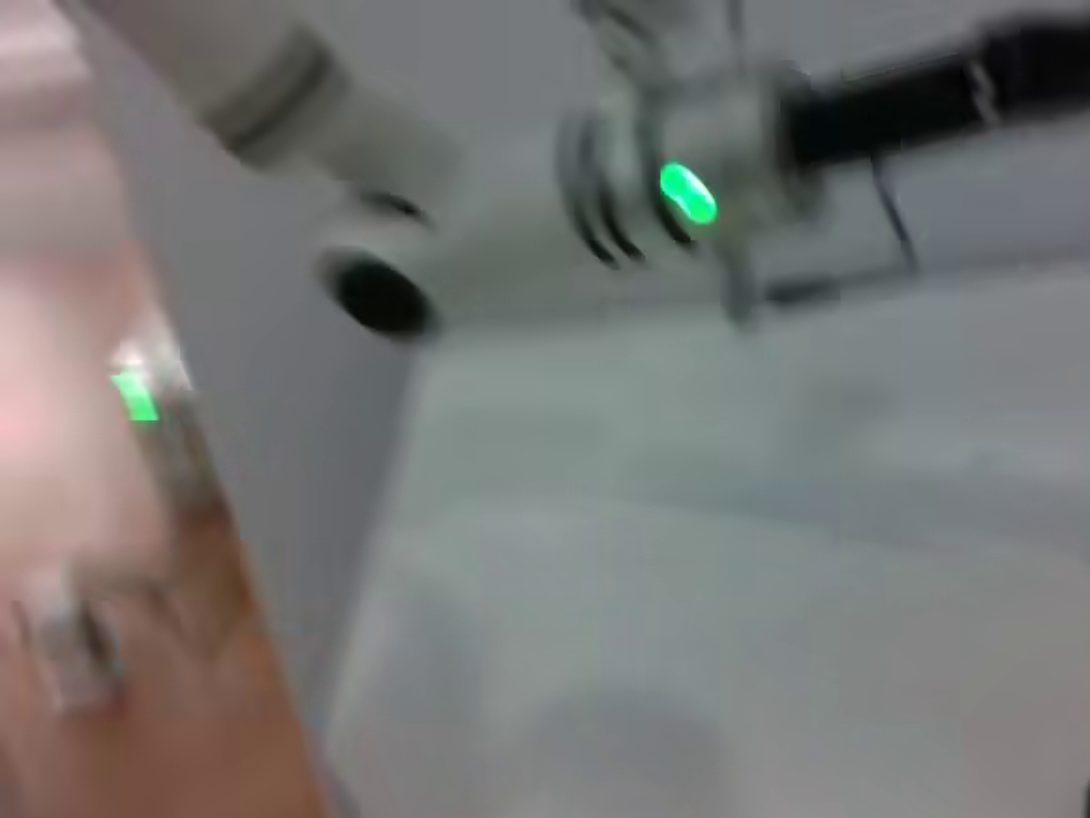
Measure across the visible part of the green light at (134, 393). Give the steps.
Physical span ≈ 9.7 cm
Endpoints: (125, 372), (147, 420)
Span in pixels = √((147 − 125)² + (420 − 372)²) = 53 px
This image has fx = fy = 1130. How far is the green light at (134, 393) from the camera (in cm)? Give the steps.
Distance from the camera = focal length × physical span / span in pixels = 1130 × 9.7 / 53 = 206.8 cm
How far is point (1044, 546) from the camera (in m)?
0.46
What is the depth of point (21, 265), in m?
3.06
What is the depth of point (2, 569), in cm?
169.1
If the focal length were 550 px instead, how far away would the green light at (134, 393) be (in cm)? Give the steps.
Distance from the camera = focal length × physical span / span in pixels = 550 × 9.7 / 53 = 100.7 cm
